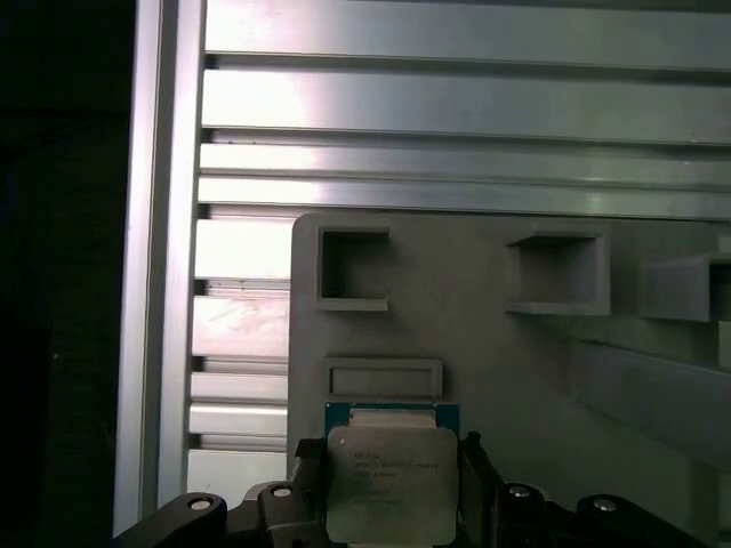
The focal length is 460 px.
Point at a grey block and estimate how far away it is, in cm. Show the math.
Position in the image: (687, 288)
Edges: (685, 257), (685, 320)
Size in pixels = 320 - 257 = 63 px
Actual size ~ 2.8 cm
Depth = focal length * actual size / size in pixels = 460 * 2.8 / 63 = 20.4 cm
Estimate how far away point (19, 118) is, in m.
1.094
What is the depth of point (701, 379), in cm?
14.1
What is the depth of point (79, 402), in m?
1.080
